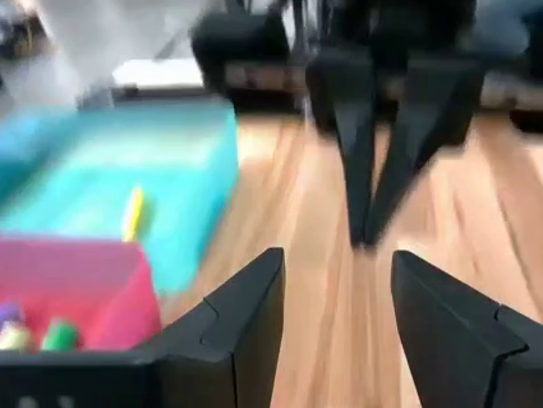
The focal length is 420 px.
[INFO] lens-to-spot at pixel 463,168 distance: 0.394 m
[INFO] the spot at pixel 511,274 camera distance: 0.290 m
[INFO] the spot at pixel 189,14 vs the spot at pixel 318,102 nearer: the spot at pixel 318,102
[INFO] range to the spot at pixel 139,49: 3.451 m
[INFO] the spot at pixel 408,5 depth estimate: 0.173 m
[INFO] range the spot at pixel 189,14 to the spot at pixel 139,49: 0.852 m
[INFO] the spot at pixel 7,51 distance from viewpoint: 3.593 m
